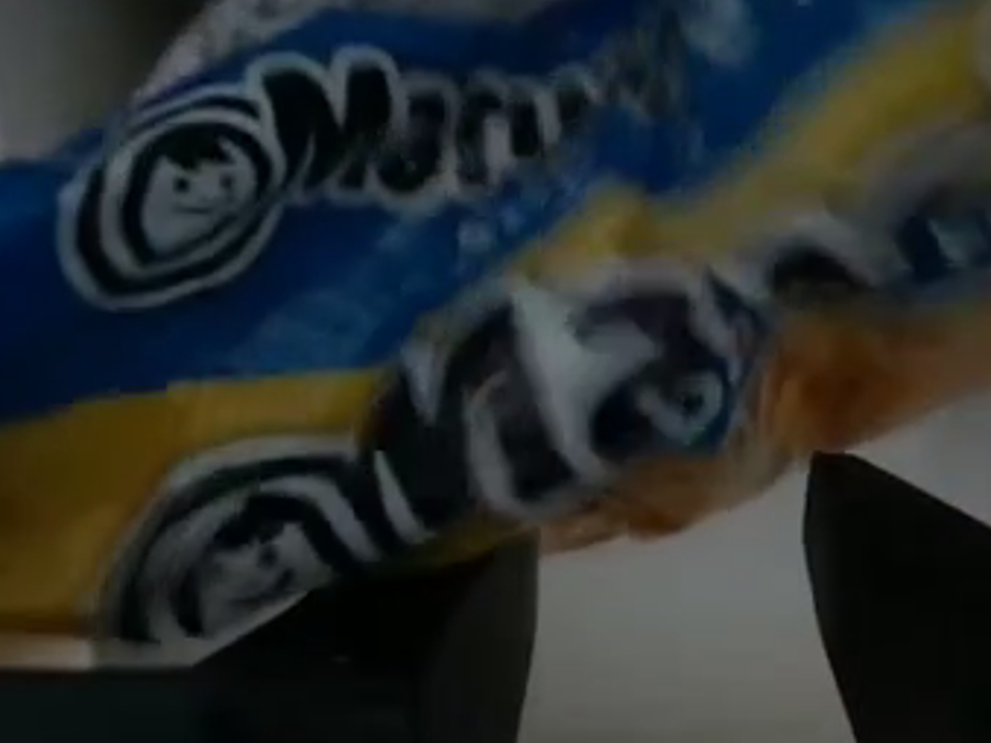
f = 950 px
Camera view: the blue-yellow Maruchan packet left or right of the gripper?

left

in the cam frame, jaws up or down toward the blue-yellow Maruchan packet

up

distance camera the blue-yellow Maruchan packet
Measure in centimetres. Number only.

6.4

